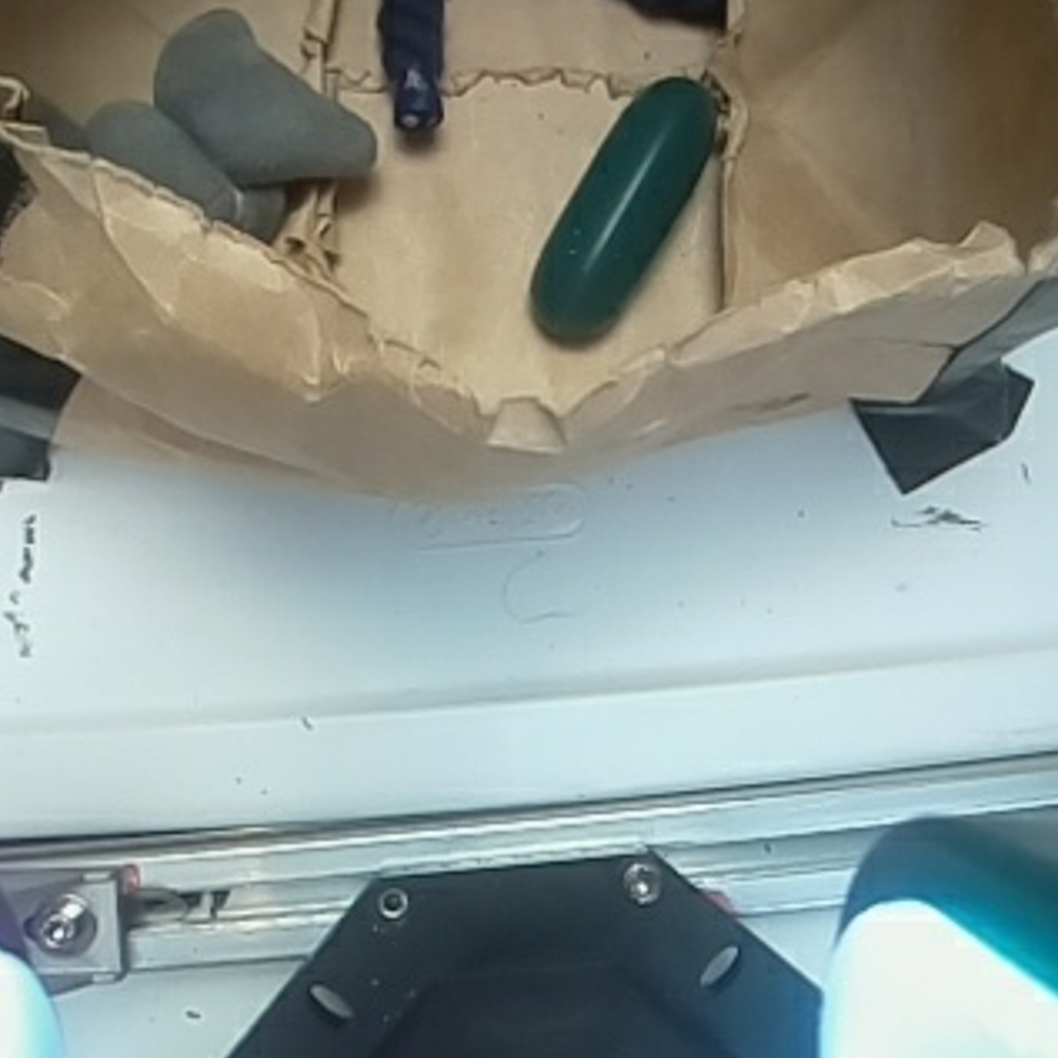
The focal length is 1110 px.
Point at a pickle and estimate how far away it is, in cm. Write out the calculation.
Position in the image: (622, 205)
Endpoints: (548, 340), (699, 80)
Span in pixels = sqrt((699 - 548)^2 + (340 - 80)^2) = 301 px
Actual span ≈ 7.5 cm
Depth = focal length * actual span / span in pixels = 1110 * 7.5 / 301 = 27.7 cm
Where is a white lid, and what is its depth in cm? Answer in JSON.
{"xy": [482, 642], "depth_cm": 28.1}
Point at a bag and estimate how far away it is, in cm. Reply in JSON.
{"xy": [378, 405], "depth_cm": 15.9}
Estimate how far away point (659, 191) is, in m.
0.271
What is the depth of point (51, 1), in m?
0.292
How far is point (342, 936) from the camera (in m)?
0.268
